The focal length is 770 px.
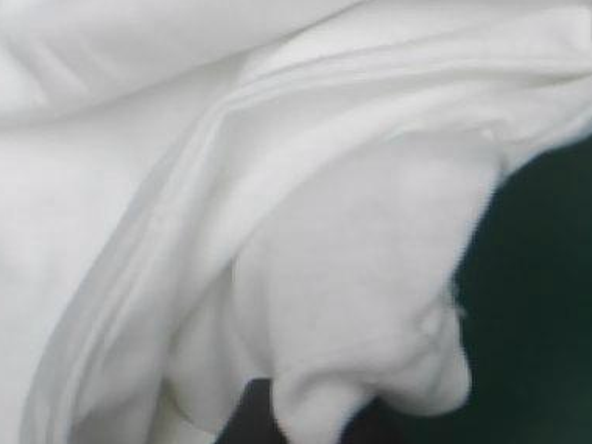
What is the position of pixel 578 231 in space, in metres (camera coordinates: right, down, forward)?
(0.064, 0.002, 0.173)

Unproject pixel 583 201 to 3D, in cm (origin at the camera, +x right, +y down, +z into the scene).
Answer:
(6.4, -0.5, 17.2)

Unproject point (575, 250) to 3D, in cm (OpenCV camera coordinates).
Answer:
(6.3, 0.6, 17.4)

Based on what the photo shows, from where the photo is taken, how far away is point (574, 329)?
17.6cm

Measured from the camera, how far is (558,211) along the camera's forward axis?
0.174 meters

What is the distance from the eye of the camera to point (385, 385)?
0.110 m

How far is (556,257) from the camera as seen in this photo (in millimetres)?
176

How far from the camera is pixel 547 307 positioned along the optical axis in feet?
0.583

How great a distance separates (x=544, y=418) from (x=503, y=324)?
2.4 cm

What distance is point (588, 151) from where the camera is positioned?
0.170 metres

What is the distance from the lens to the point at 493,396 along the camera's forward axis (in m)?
0.184

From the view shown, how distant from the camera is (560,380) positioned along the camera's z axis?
0.178 metres

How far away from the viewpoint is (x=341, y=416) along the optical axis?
0.103m
